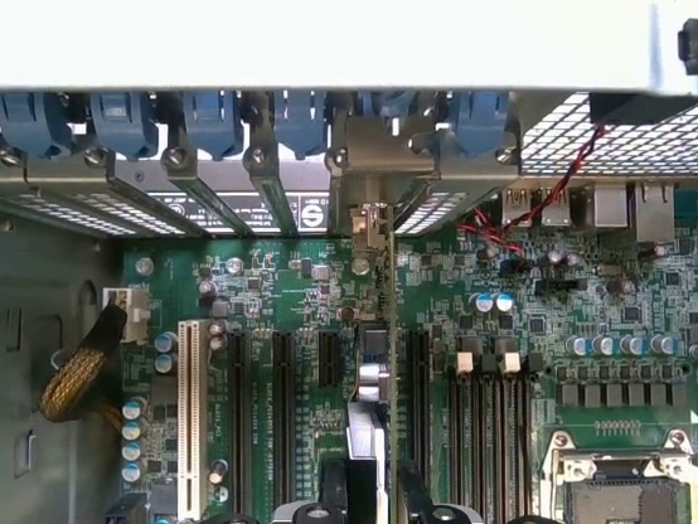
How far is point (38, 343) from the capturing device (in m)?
0.171

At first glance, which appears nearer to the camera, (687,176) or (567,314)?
(687,176)

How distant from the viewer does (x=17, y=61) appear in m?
0.079

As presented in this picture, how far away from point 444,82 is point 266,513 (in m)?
0.205

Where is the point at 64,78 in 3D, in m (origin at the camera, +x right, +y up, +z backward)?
(-0.046, 0.030, -0.080)

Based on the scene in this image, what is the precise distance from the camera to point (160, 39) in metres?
0.080

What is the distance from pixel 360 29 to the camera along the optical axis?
82 millimetres

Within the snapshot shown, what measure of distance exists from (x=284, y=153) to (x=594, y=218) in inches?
5.89

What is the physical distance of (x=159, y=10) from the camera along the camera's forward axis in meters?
0.080

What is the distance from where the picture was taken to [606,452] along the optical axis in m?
0.229

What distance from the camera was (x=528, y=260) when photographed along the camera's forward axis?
0.218 m

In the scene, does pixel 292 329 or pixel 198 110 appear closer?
pixel 198 110

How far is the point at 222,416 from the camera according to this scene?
22.3cm

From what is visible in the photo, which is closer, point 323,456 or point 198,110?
point 198,110

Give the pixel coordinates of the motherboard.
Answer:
(585,318)

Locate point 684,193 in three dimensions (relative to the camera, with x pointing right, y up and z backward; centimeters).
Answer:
(15.4, 3.1, -23.3)

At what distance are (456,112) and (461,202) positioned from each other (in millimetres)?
41

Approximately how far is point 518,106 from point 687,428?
7.88 inches
